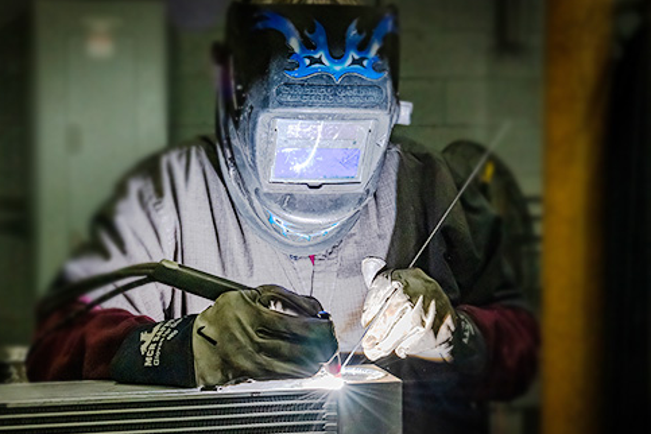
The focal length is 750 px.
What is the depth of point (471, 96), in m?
1.023
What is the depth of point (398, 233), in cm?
99.1
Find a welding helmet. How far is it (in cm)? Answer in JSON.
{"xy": [306, 116], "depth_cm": 90.9}
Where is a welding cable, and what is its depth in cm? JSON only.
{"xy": [88, 287], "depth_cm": 94.8}
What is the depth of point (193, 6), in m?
0.939
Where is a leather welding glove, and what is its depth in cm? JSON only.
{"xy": [260, 336], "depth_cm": 88.5}
